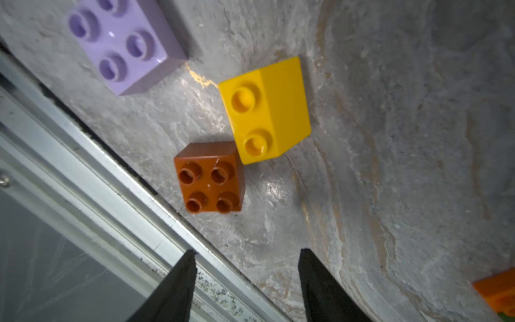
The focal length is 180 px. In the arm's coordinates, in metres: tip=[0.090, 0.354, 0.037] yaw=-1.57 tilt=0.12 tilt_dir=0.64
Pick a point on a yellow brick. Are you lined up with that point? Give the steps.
Yellow brick: at (267, 111)
Spot straight below the gripper: (254, 221)
Error right in the picture ≈ 0.006 m
Error up in the picture ≈ 0.072 m
Picture right, in the arm's axes = (cos(yaw), sin(yaw)) = (cos(-1.57), sin(-1.57)) = (0.001, -1.000)
Picture up, in the arm's axes = (-sin(yaw), cos(yaw)) = (1.000, 0.001)
Move = error right × picture right + error up × picture up = 0.006 × (0.001, -1.000) + 0.072 × (1.000, 0.001) = (0.072, -0.006) m
Goal = tip + move = (0.090, 0.354) + (0.072, -0.006) = (0.162, 0.348) m
Length of the move = √(0.072² + (-0.006)²) = 0.072 m
Lined up (within 0.02 m)? 0.072 ≥ 0.02, so no
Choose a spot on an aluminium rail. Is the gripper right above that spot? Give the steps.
Aluminium rail: at (105, 178)
Spot straight below the gripper: (254, 221)
Error right in the picture ≈ -0.099 m
Error up in the picture ≈ 0.026 m
Picture right, in the arm's axes = (cos(yaw), sin(yaw)) = (cos(-1.57), sin(-1.57)) = (0.001, -1.000)
Picture up, in the arm's axes = (-sin(yaw), cos(yaw)) = (1.000, 0.001)
Move = error right × picture right + error up × picture up = -0.099 × (0.001, -1.000) + 0.026 × (1.000, 0.001) = (0.026, 0.099) m
Goal = tip + move = (0.090, 0.354) + (0.026, 0.099) = (0.116, 0.453) m
Length of the move = √(0.026² + 0.099²) = 0.102 m
Lined up (within 0.02 m)? 0.102 ≥ 0.02, so no
